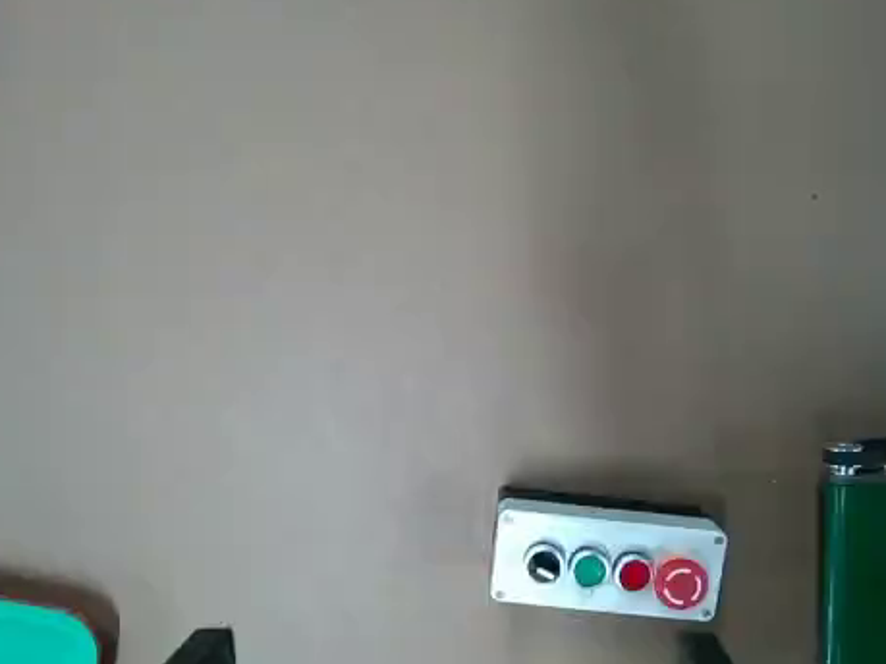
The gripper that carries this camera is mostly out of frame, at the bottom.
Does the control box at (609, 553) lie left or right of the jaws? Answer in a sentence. In the photo, the control box is found to the right of the gripper.
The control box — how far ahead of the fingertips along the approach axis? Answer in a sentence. Along where the gripper points, the separation between its tips and the control box is 39 cm.
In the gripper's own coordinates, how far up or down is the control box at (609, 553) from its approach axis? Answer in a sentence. The up/down offset of the control box at (609, 553) from the tool axis, in gripper coordinates, is 11 cm down.
